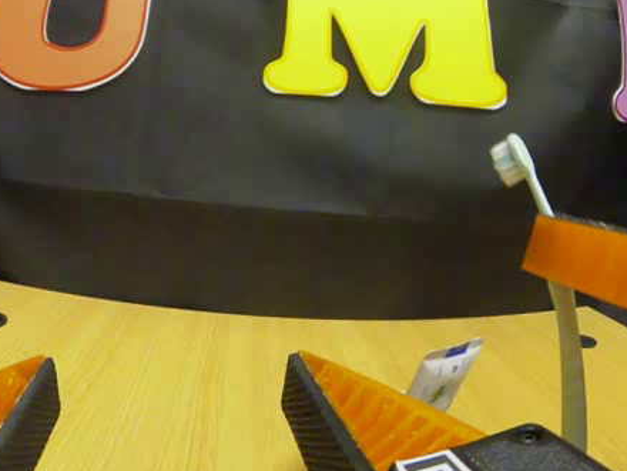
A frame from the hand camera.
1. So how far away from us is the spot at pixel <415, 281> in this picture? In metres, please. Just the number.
0.682
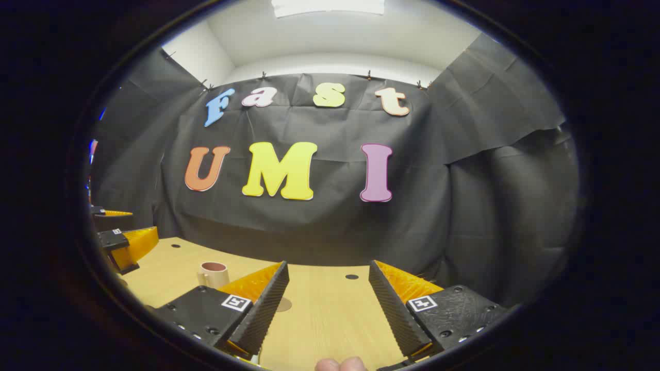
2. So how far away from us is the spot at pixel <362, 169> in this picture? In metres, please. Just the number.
0.748
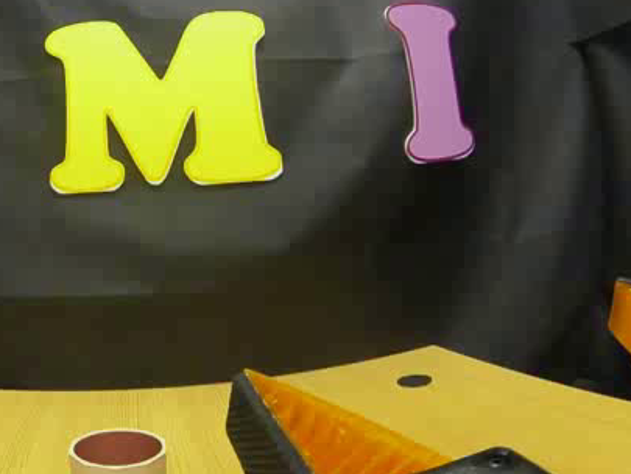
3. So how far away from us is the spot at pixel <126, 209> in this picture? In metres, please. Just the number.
0.696
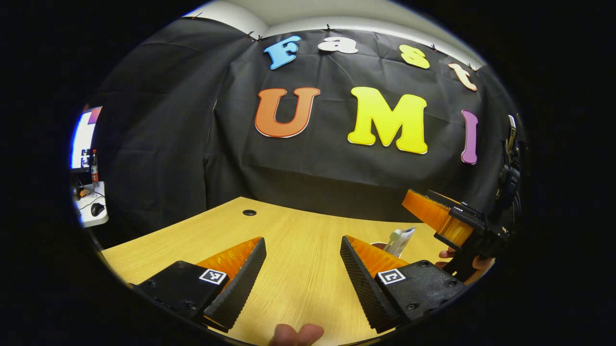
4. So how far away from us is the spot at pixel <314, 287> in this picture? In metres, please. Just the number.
0.216
